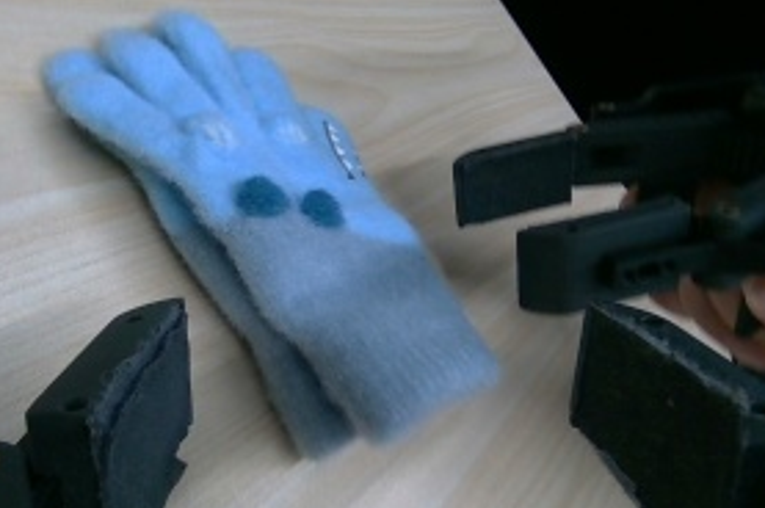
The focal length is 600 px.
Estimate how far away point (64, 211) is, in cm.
13.7
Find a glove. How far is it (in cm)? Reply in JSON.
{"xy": [285, 247], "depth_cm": 14.2}
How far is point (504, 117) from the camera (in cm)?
32.1
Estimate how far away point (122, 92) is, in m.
0.143
